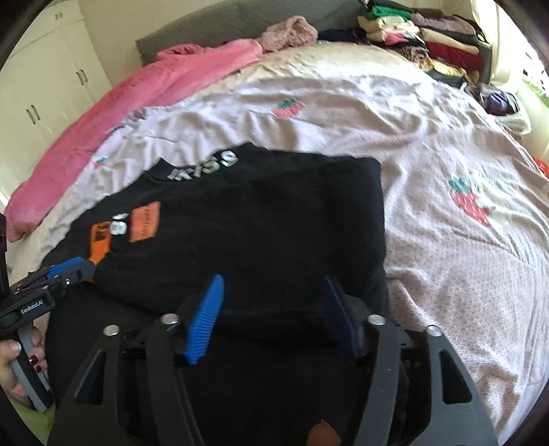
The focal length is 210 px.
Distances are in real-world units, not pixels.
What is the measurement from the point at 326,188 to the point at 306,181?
0.021 metres

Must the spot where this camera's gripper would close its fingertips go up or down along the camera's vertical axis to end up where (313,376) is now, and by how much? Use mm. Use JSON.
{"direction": "down", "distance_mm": 52}

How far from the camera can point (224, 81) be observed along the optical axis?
660 mm

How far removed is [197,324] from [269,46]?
59.42 inches

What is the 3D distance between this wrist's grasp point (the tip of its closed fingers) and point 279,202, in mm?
76

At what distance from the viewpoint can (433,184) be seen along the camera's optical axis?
0.168m

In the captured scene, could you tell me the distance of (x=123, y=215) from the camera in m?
0.221

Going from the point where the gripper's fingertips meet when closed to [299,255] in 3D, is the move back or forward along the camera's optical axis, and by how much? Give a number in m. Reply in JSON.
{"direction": "forward", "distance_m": 0.020}

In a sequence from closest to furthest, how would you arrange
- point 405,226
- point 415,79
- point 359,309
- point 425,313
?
point 359,309 < point 425,313 < point 405,226 < point 415,79

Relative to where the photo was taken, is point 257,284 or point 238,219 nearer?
point 257,284

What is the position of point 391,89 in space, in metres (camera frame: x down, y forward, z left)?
(-0.289, 0.327, -0.253)

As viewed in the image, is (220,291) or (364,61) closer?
(220,291)

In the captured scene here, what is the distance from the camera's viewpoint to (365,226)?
14.6 cm

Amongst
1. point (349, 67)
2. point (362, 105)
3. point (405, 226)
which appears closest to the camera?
point (405, 226)

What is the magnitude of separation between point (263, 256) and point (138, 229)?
158 mm

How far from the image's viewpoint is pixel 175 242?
0.184 metres

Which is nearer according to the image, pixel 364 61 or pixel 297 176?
pixel 297 176

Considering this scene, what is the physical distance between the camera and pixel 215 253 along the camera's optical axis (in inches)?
6.65

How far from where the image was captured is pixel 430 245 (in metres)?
0.137

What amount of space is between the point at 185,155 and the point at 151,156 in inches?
3.37

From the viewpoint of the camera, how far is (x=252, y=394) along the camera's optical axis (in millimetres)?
97

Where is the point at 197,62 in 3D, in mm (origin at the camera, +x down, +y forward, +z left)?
(-693, 658, 321)

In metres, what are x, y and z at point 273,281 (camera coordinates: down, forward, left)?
(0.039, 0.144, 0.000)

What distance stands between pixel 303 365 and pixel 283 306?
0.138 feet

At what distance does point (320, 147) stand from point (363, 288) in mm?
171

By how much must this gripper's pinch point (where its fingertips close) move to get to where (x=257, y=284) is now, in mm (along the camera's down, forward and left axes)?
(6, 17, 12)

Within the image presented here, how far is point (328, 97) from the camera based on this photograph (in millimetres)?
288
